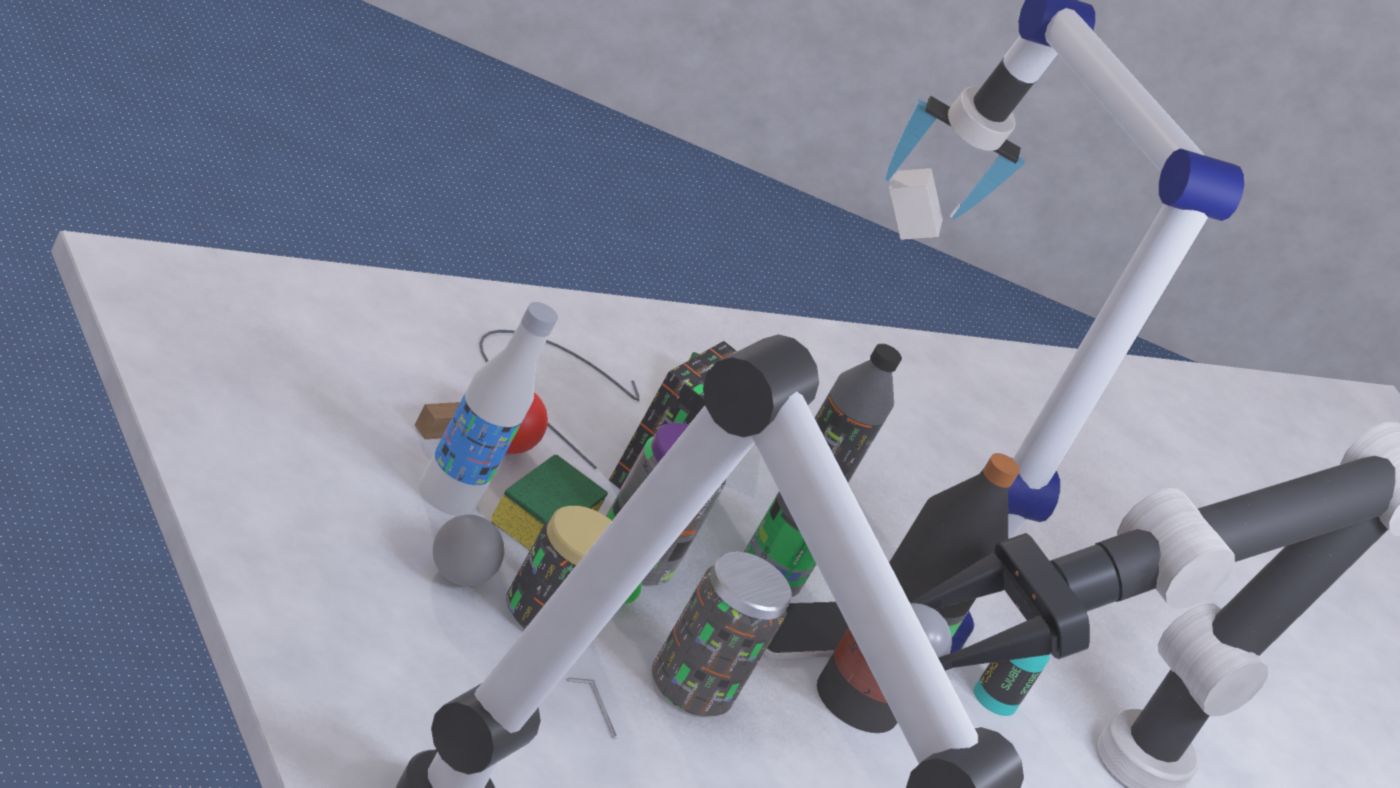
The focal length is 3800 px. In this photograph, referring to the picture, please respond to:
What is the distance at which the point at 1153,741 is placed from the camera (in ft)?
12.285

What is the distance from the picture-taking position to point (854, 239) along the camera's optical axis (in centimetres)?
629.1

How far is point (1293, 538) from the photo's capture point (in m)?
3.537

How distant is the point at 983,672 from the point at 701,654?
0.386 meters

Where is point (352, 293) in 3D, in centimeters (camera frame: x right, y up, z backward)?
(-35.1, 10.1, -383.9)

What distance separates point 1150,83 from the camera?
20.303ft

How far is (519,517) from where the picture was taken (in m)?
3.621

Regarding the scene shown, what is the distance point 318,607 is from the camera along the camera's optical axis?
342.5 cm

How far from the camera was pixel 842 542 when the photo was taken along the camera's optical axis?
2922 millimetres

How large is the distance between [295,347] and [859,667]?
2.090 feet

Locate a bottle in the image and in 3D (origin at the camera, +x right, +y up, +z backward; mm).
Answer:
[487, 418], at (-199, -23, -3556)

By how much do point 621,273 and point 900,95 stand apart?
64.0 cm

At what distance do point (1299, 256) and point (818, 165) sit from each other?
0.819 metres

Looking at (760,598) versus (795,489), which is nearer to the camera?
(795,489)

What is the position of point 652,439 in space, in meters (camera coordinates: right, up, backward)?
(-0.045, -0.043, -3.620)

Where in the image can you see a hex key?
(599, 701)

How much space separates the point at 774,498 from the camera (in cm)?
373.7

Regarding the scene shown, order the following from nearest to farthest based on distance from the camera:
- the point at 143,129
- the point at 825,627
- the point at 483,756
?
the point at 483,756 < the point at 825,627 < the point at 143,129

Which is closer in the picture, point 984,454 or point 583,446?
point 583,446
